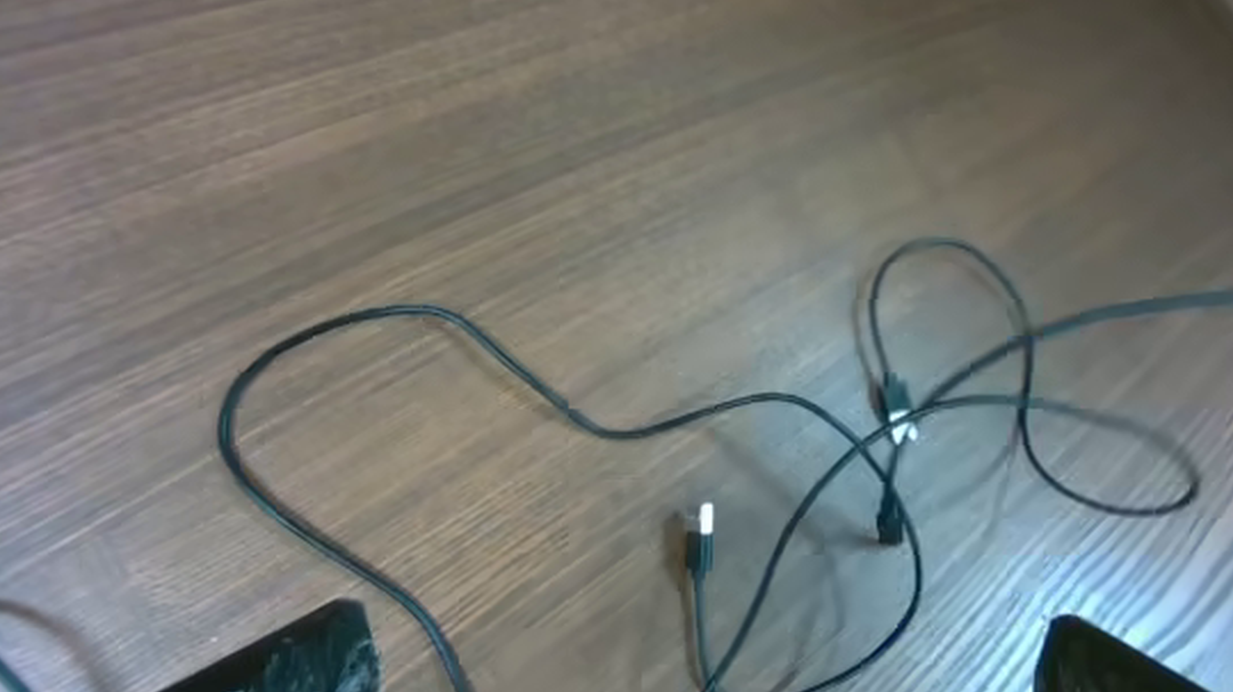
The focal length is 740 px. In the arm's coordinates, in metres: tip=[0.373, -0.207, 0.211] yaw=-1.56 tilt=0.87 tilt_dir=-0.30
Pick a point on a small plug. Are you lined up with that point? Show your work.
Small plug: pixel (702, 533)
Going straight down, the gripper lands at: (519, 654)
Gap right in the image ≈ 0.076 m
Gap up in the image ≈ 0.052 m
Image right, in the arm's axes = (cos(yaw), sin(yaw)) = (cos(-1.56), sin(-1.56)) = (0.011, -1.000)
Image up, in the arm's axes = (-sin(yaw), cos(yaw)) = (1.000, 0.011)
Move = gap right × image right + gap up × image up = 0.076 × (0.011, -1.000) + 0.052 × (1.000, 0.011) = (0.053, -0.075) m
Target = tip + move = (0.373, -0.207) + (0.053, -0.075) = (0.426, -0.282) m
Length of the move = √(0.053² + (-0.075)²) = 0.092 m
Lined up (within 0.02 m)? 0.092 ≥ 0.02, so no
